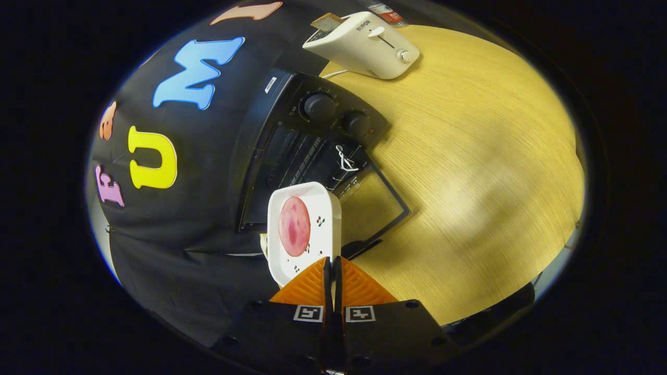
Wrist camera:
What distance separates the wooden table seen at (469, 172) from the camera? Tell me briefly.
Somewhere near 16.3 centimeters.
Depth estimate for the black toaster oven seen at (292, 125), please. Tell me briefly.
I'd say 18.1 centimeters.
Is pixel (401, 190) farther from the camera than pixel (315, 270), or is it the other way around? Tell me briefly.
Pixel (401, 190), by depth.
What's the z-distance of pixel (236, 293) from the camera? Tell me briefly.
Roughly 56.4 centimeters from the viewpoint.
